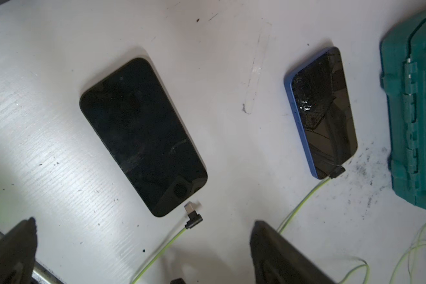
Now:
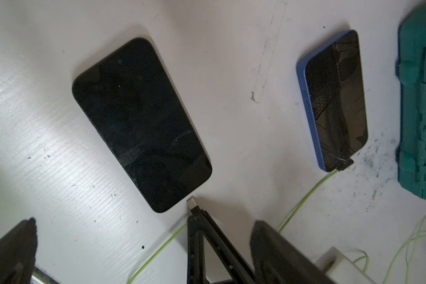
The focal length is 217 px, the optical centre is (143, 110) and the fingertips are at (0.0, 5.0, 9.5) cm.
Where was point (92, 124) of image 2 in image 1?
[96, 134]
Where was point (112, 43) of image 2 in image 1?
[114, 62]
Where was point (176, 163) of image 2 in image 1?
[173, 170]
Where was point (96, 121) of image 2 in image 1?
[100, 131]
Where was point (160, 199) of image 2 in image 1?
[159, 204]
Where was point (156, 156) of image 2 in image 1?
[154, 163]
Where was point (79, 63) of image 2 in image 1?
[86, 80]
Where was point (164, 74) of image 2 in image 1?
[161, 89]
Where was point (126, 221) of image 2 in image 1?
[127, 225]
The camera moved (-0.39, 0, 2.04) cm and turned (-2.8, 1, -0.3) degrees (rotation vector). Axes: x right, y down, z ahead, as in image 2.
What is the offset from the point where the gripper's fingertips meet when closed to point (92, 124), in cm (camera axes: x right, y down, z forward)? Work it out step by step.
Same point in image 1: (96, 134)
Lens distortion: small
Without the rotation = (96, 134) rotated by (2.8, -1, 0.3) degrees = (92, 123)
Parallax in y = 123 - 124 = -1 px, too small to triangulate
Depth by eye ≈ 17.4 cm
Right of the camera = (x - centre x) × depth / focal length = (92 - 143) × 17.4 / 217 = -4.1 cm
Down from the camera = (y - centre y) × depth / focal length = (124 - 110) × 17.4 / 217 = 1.1 cm
From the fingertips = (right, down, depth) - fingertips = (-4.1, 1.1, 17.4) - (0.0, 5.0, 9.5) = (-4.1, -3.9, 7.9) cm
Between the fingers? no
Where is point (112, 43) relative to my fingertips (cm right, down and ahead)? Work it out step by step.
Same point in image 1: (114, 62)
Lens distortion: small
Without the rotation = (114, 62) rotated by (2.8, -1, 0.3) degrees = (110, 50)
Parallax in y = 50 - 43 = 7 px, too small to triangulate
Depth by eye ≈ 16.9 cm
Right of the camera ≈ -2.5 cm
Down from the camera ≈ -4.9 cm
From the fingertips = (right, down, depth) - fingertips = (-2.5, -4.9, 16.9) - (0.0, 5.0, 9.5) = (-2.5, -9.9, 7.4) cm
Between the fingers? no
